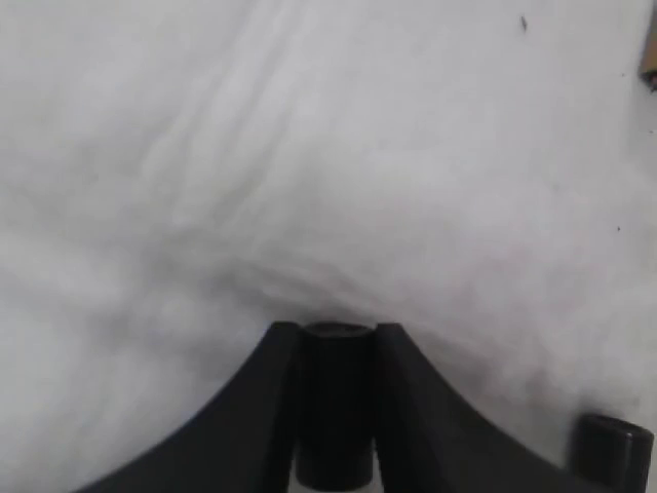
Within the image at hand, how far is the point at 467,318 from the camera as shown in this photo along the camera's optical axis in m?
0.134

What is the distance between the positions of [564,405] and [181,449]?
4.54 inches

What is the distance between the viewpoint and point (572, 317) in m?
0.144

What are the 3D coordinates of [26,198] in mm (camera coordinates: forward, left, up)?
(105, 62, 5)

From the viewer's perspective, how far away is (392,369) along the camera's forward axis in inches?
3.67

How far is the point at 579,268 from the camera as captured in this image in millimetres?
145

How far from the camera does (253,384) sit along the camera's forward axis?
0.087 meters

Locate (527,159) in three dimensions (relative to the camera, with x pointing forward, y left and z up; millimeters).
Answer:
(140, -54, 18)

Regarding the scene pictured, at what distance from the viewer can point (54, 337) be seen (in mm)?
106

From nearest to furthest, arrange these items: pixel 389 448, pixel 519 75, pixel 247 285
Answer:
pixel 389 448 < pixel 247 285 < pixel 519 75

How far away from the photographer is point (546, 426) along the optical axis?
0.141m

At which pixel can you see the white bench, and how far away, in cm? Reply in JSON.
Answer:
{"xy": [308, 154], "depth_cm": 12.2}

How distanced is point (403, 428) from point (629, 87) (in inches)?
4.97

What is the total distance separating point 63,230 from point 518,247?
0.112m

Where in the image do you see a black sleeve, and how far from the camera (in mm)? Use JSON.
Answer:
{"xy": [334, 411], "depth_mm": 103}

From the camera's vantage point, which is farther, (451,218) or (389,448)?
(451,218)

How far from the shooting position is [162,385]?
0.112 meters

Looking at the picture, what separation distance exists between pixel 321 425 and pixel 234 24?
9.0 cm
